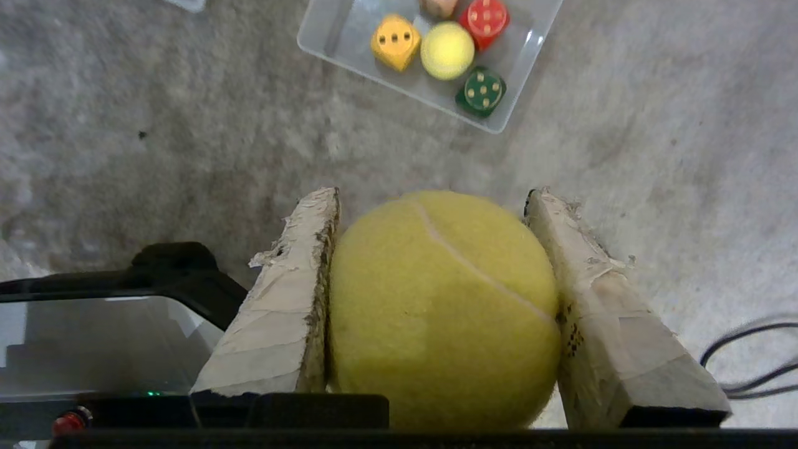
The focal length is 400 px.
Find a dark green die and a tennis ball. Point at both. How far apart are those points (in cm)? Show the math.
Dark green die: pixel (480, 91), depth ≈ 48.2 cm
Tennis ball: pixel (446, 50), depth ≈ 47.0 cm
Offset across the image ≈ 6.2 cm
Depth offset = 48.2 − 47.0 = 1.2 cm
Straight-line distance = √(offset across the image² + depth offset²) = √(6.2² + 1.2²) = 6.3 cm
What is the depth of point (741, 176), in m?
0.55
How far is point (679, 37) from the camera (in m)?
0.51
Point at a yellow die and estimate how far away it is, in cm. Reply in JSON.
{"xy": [393, 40], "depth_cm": 47.6}
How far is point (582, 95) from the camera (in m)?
0.53
